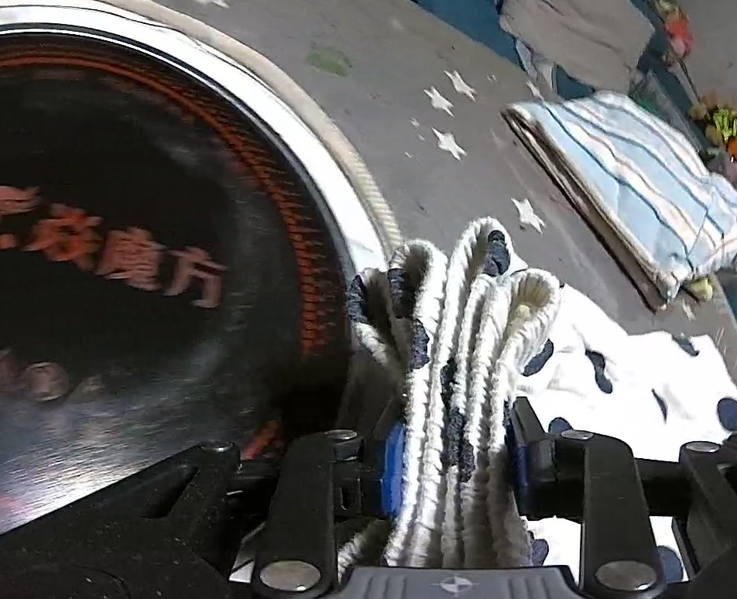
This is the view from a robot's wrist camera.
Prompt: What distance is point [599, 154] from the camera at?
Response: 428 millimetres

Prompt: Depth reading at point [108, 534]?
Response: 70 millimetres

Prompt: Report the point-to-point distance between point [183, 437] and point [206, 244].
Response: 77 millimetres

